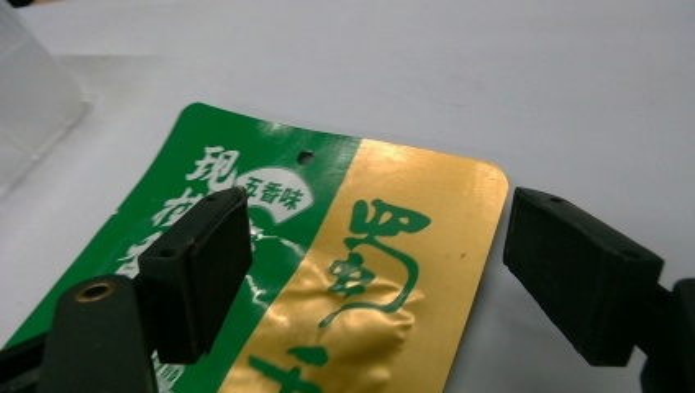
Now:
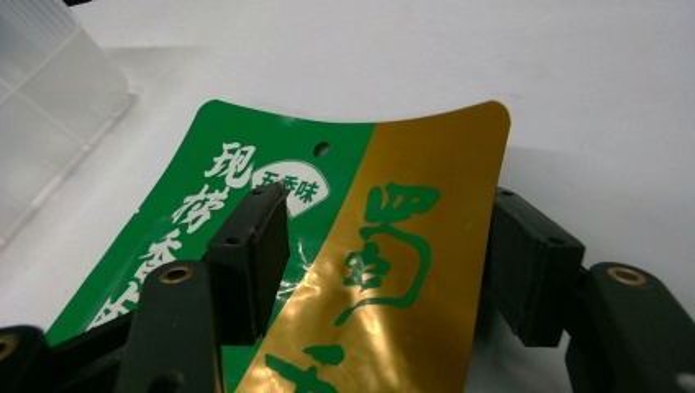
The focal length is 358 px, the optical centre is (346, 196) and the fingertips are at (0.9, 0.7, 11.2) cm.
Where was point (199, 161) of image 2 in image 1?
[180, 164]
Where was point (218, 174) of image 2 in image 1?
[201, 177]
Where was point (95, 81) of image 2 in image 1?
[46, 88]
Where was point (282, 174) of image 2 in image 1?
[266, 180]
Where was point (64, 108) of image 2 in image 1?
[12, 117]
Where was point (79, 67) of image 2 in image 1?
[29, 74]
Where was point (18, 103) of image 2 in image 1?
out of view
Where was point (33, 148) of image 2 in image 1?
out of view
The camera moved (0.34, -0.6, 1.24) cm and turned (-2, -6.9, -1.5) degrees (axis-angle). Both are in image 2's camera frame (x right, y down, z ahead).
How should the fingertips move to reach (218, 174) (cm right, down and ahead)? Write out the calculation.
Same point in image 1: (201, 177)
Lens distortion: too large to triangulate
Depth by eye ~ 16.7 cm
Right of the camera = (x - centre x) * depth / focal length = (218 - 346) * 16.7 / 358 = -6.0 cm
Down from the camera = (y - centre y) * depth / focal length = (174 - 196) * 16.7 / 358 = -1.0 cm
From the fingertips = (right, down, depth) - fingertips = (-6.0, -1.0, 16.7) - (0.9, 0.7, 11.2) = (-6.9, -1.7, 5.5) cm
Would closing now pinch that exact spot? no
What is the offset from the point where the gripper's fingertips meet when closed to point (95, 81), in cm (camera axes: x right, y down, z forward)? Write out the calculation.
Same point in image 1: (46, 88)
Lens distortion: small
Without the rotation = (46, 88) rotated by (2, 6.9, 1.5) degrees = (113, 77)
Parallax in x = 113 - 95 = 18 px
Pixels from centre = 113 - 346 = -233 px
Depth = (focal length * move right - pixels from centre * move ahead) / parallax = (358 * 0.34 - (-233) * 1.24) / 18 = (121.72 - (-288.92)) / 18 = 410.64 / 18 = 22.8 cm
Right of the camera ~ -16.2 cm
Down from the camera ~ -7.4 cm
From the fingertips = (right, down, depth) - fingertips = (-16.2, -7.4, 22.8) - (0.9, 0.7, 11.2) = (-17.1, -8.1, 11.6) cm
Would closing now pinch that exact spot? no
